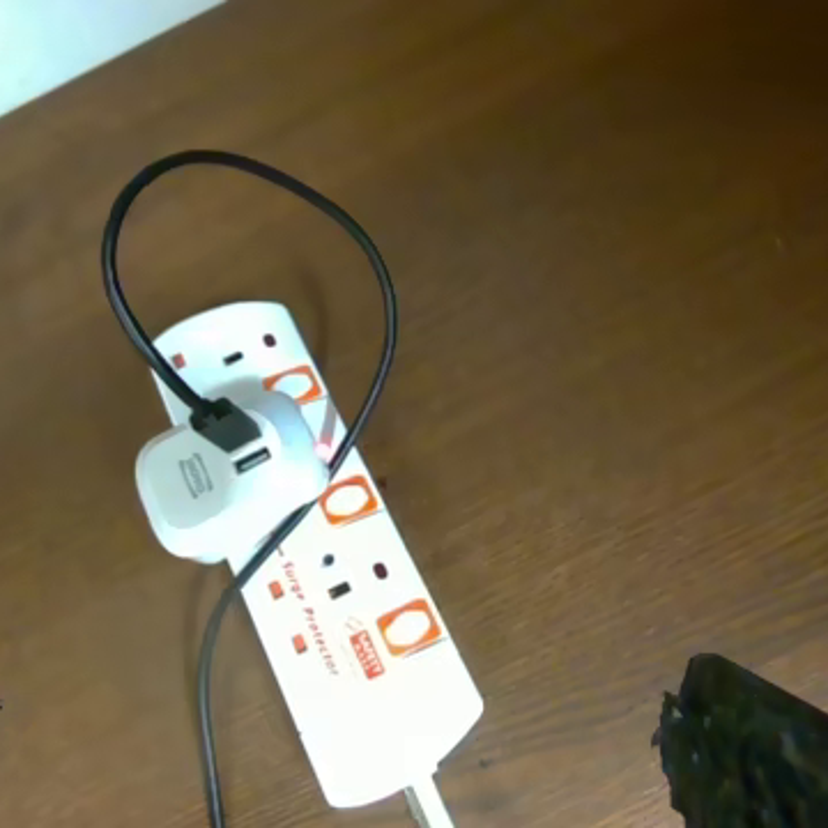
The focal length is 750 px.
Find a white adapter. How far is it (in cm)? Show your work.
Pixel: (217, 493)
Opposite edges: (150, 517), (313, 441)
Size in pixels = √((313 − 150)² + (517 − 441)²) = 180 px
Actual size ≈ 6.5 cm
Depth = focal length × actual size ÷ size in pixels = 750 × 6.5 ÷ 180 = 27.1 cm
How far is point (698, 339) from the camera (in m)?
0.32
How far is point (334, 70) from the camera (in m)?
0.40
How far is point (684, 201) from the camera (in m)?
0.34
